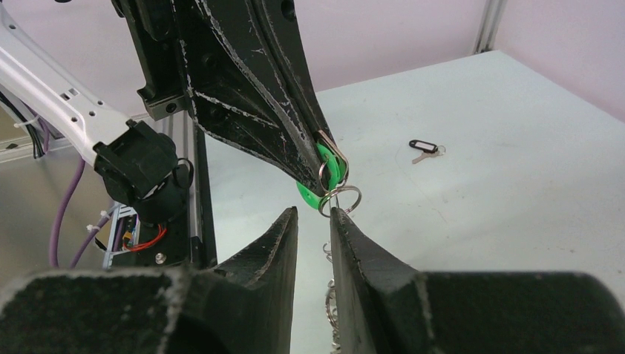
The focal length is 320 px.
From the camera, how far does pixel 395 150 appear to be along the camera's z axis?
1.784 ft

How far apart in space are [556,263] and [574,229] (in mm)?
66

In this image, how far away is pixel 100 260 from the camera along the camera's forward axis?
0.441 m

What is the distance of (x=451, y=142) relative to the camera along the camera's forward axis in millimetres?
545

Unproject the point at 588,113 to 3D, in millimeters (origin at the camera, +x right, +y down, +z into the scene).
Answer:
(495, -113, 562)

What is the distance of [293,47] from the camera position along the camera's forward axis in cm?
14.0

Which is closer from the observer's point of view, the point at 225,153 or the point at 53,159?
the point at 225,153

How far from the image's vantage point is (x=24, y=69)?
0.337 metres

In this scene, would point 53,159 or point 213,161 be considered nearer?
point 213,161

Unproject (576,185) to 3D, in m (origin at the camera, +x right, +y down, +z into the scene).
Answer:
(0.383, 0.013, 0.455)

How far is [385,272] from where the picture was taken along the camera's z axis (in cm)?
7.4

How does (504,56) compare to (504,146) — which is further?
(504,56)

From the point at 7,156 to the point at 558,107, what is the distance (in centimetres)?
106.8

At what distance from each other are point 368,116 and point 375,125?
0.032 meters

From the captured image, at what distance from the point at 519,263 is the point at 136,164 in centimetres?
47.5

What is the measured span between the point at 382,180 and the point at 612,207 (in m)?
0.307

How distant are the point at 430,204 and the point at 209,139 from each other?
1.358 ft

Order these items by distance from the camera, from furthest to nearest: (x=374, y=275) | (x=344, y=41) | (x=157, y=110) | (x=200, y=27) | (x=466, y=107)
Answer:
(x=344, y=41) > (x=466, y=107) > (x=157, y=110) > (x=200, y=27) > (x=374, y=275)

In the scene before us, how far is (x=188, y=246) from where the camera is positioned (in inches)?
17.17

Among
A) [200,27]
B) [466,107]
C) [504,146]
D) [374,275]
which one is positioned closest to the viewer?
[374,275]

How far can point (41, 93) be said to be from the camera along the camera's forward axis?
344 millimetres

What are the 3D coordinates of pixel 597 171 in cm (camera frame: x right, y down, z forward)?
(42.8, -0.8, 47.0)

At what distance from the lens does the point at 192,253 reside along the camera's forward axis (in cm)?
42.7
